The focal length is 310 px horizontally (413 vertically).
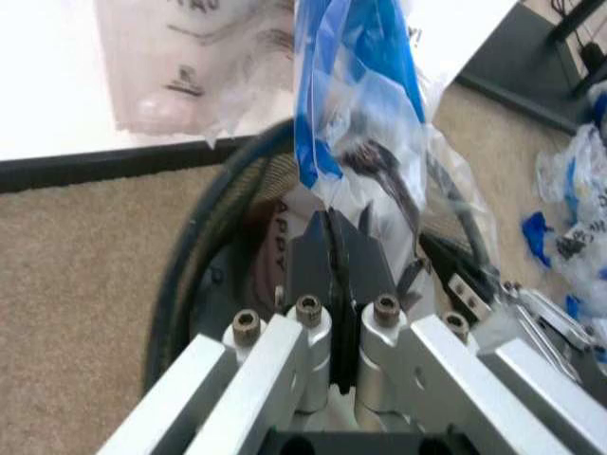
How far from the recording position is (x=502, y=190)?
0.878 m

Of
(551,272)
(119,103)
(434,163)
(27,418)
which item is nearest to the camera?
(434,163)

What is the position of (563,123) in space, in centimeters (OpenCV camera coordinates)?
(87.6, -26.6, 103.0)

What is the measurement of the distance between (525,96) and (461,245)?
1012 mm

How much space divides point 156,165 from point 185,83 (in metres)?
0.243

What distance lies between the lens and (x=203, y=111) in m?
0.337

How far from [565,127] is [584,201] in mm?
249

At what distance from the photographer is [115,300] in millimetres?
441

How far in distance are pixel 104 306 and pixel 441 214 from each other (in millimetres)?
445

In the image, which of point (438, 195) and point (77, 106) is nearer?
point (438, 195)

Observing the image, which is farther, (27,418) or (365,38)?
(27,418)

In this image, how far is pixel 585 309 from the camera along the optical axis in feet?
2.594

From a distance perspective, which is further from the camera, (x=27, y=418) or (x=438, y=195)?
(x=27, y=418)

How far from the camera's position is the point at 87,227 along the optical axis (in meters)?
0.457

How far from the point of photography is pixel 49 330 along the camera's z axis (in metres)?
0.401

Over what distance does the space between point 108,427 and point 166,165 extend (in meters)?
0.300

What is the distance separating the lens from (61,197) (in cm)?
45.4

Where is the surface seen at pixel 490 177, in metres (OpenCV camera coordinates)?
(0.538, -0.110, 0.878)

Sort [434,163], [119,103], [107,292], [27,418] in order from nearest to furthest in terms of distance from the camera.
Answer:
[434,163]
[119,103]
[27,418]
[107,292]

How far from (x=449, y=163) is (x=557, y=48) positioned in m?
1.372

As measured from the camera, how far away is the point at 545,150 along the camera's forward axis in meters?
1.036

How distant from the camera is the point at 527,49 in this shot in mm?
1083

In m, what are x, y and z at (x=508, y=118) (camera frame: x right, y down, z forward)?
(0.681, -0.273, 1.013)
